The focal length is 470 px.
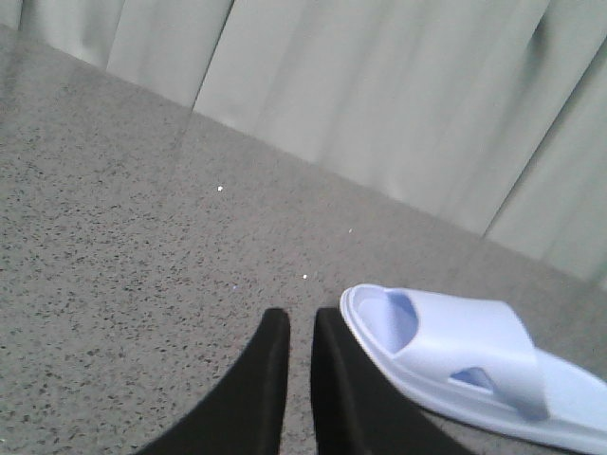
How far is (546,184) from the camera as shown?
634mm

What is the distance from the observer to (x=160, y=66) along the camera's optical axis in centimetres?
59.9

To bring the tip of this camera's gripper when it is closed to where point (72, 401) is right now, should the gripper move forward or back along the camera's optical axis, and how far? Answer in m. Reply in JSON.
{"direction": "forward", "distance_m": 0.097}

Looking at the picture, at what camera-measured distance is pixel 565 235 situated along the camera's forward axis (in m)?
0.668

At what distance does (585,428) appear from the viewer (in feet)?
1.023

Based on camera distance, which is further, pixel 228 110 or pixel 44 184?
pixel 228 110

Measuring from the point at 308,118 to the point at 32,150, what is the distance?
34.0 cm

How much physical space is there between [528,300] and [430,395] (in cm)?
30.4

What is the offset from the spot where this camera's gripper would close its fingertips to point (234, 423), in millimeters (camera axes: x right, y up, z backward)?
(-9, 3, 49)

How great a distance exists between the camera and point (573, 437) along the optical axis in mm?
313

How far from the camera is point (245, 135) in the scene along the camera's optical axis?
62.3 cm

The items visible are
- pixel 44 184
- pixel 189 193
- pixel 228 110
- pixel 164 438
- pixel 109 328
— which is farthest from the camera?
pixel 228 110

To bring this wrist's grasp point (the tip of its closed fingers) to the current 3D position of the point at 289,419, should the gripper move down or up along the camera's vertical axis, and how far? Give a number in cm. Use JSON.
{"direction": "down", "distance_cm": 8.1}

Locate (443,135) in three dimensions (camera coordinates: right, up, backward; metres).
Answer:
(0.184, 0.097, -0.619)

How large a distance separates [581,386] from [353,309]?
18.0 cm

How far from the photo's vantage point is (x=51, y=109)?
450mm

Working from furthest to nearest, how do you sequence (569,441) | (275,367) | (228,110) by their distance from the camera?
1. (228,110)
2. (569,441)
3. (275,367)

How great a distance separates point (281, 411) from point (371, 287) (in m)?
0.289

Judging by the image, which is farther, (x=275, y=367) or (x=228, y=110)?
(x=228, y=110)

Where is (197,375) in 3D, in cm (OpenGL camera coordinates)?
(-5.8, -9.0, -25.4)

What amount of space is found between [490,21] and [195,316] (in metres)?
0.486

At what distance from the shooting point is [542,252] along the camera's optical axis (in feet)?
2.234

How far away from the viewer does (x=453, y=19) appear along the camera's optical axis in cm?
56.1

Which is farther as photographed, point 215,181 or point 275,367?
point 215,181

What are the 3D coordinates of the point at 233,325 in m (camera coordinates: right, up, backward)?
(-0.045, -0.075, -0.300)

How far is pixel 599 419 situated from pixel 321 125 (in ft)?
1.433

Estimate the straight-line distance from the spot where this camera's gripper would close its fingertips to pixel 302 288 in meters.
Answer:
0.254
